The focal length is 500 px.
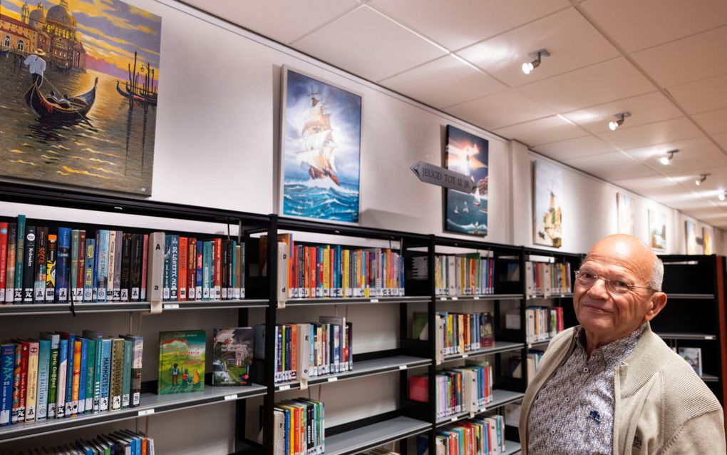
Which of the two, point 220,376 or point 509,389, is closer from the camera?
point 220,376

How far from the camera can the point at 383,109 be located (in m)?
3.85

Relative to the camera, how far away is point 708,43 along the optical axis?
10.3 ft

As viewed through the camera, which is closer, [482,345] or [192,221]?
[192,221]

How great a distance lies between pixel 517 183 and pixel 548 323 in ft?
4.75

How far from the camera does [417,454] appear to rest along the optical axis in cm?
362

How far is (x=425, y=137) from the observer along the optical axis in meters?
4.21

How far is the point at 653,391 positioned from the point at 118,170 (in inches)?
92.1

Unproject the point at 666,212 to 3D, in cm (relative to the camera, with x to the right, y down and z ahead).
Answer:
(552, -28, 910)

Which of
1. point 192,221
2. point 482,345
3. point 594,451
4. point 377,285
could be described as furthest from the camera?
point 482,345

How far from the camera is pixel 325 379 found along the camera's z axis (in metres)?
2.77

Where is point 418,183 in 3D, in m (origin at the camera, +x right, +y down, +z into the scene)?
(0.45, -0.36, 4.12)

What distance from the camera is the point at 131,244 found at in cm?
211

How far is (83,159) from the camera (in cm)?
228

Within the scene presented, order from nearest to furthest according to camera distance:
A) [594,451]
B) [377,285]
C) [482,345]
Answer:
[594,451], [377,285], [482,345]

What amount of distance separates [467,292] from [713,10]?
2.39 metres

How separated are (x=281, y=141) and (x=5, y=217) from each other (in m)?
1.51

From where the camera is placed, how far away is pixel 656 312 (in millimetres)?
1641

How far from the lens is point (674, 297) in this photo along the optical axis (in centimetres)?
498

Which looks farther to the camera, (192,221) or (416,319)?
(416,319)

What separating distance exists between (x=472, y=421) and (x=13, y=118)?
3630mm

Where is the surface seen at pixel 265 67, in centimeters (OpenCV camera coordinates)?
(-60, -98, 307)

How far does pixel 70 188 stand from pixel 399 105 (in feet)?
8.18
